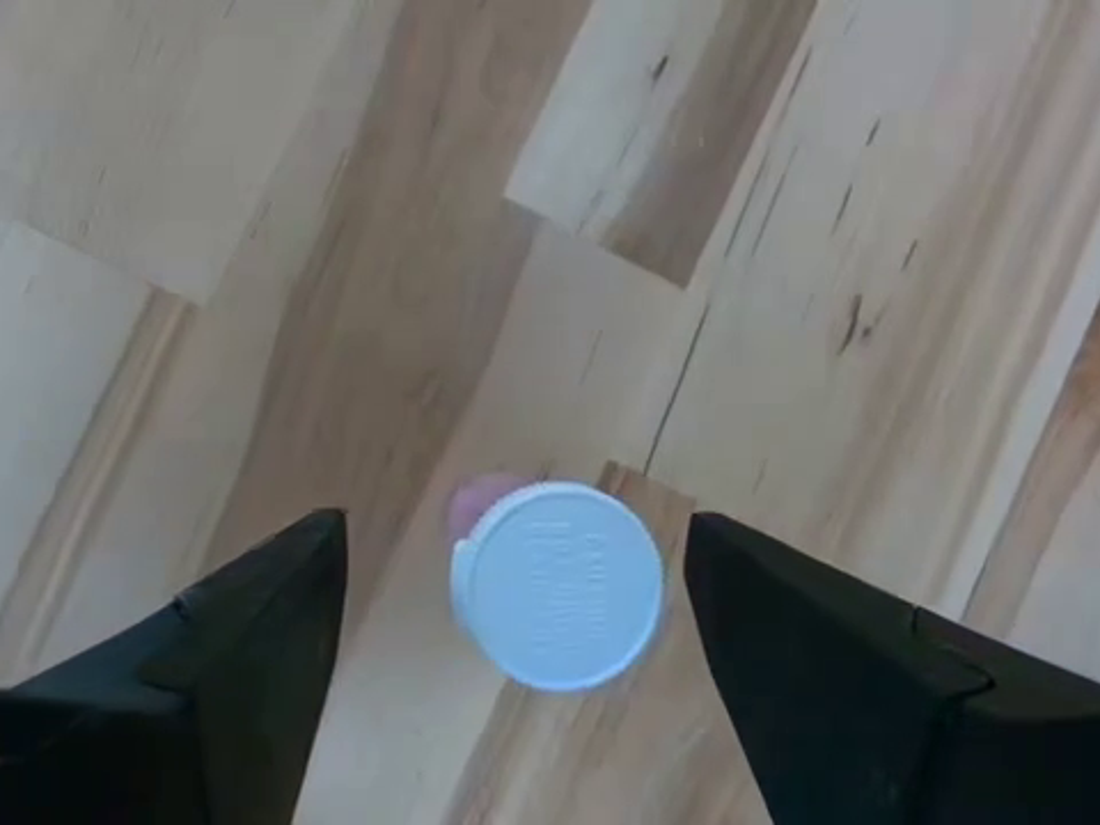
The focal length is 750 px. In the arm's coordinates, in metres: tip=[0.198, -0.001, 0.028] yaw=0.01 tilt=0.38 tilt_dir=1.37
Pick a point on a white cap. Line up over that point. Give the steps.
White cap: pixel (558, 560)
Spot straight below the gripper: (531, 547)
Gap right in the picture: about 0.001 m
Gap up in the picture: about 0.000 m
Picture right, in the arm's axes = (cos(yaw), sin(yaw)) = (cos(0.01), sin(0.01)) = (1.000, 0.010)
Picture up, in the arm's axes = (-sin(yaw), cos(yaw)) = (-0.010, 1.000)
Move = gap right * picture right + gap up * picture up = 0.001 * (1.000, 0.010) + 0.000 * (-0.010, 1.000) = (0.001, 0.000) m
New position = tip + move = (0.198, -0.001) + (0.001, 0.000) = (0.199, -0.001) m
Distance to move = sqrt(0.001^2 + 0.000^2) = 0.001 m
Lined up before moving (within 0.02 m)? 0.001 < 0.02, so yes
